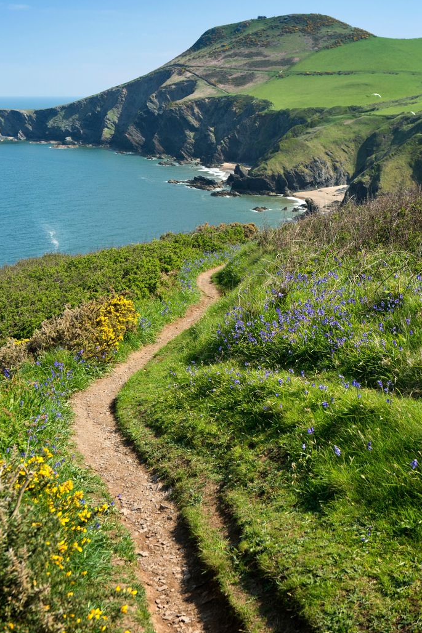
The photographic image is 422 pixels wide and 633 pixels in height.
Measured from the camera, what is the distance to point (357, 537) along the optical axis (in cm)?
460

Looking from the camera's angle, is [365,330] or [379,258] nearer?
[365,330]

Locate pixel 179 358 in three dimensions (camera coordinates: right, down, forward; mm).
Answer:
(-759, 1001, 11319)

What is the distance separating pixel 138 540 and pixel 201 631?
5.28ft

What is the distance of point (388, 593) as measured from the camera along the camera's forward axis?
3.99 meters

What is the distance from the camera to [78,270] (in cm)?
2071

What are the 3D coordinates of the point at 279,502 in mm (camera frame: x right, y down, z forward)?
(798, 2175, 5504)

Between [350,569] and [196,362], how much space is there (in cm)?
648

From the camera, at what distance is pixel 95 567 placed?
4.94 meters

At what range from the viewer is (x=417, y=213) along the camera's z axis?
12.6 metres

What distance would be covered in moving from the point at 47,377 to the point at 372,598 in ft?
27.9

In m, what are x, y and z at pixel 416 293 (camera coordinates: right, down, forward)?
(3.61, -0.41, 8.30)

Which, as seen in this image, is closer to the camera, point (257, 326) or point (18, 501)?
point (18, 501)

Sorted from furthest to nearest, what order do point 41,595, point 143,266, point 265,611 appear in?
point 143,266
point 265,611
point 41,595

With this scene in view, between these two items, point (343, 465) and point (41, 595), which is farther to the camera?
point (343, 465)

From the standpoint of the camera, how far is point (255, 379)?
7.67m

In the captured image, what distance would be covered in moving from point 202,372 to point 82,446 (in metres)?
2.57

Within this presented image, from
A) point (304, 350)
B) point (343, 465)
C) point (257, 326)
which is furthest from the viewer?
point (257, 326)

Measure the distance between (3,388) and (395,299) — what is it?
7800mm

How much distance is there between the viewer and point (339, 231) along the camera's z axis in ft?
45.8

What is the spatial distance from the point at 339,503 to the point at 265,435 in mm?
1777

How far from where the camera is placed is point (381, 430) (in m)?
5.50

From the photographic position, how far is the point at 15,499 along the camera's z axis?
431 centimetres
